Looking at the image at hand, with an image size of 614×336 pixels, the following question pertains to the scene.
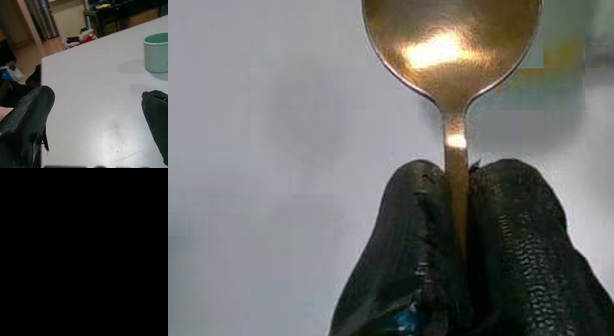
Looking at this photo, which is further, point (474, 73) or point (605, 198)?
point (605, 198)

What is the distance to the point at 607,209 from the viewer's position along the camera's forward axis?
0.223 m

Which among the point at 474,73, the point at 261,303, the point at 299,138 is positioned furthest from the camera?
the point at 299,138

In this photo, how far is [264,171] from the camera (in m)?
0.248

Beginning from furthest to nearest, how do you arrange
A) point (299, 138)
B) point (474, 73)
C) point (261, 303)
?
point (299, 138)
point (261, 303)
point (474, 73)

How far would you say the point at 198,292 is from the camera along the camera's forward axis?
21.6 cm

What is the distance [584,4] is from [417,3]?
6.06 inches

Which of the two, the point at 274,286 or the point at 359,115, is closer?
the point at 274,286

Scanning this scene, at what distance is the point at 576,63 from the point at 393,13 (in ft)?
0.593

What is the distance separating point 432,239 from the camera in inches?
2.83

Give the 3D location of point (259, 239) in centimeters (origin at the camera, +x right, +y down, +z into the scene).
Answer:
(-5.4, 2.9, 22.7)

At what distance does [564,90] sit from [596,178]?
2.11 inches

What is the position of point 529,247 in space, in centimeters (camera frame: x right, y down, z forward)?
(1.8, 1.0, 7.0)

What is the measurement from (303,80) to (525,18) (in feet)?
0.593

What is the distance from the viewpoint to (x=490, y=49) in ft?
0.380

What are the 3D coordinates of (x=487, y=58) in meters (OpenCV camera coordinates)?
(0.022, -0.024, 0.116)

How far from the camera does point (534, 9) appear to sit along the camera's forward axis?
0.116 m

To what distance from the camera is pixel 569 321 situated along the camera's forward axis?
0.061 m

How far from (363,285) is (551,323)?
0.023 m

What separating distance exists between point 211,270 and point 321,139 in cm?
7.5

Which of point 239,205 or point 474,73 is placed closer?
point 474,73

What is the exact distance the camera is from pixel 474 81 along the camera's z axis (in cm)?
11.6

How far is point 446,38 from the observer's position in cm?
11.7
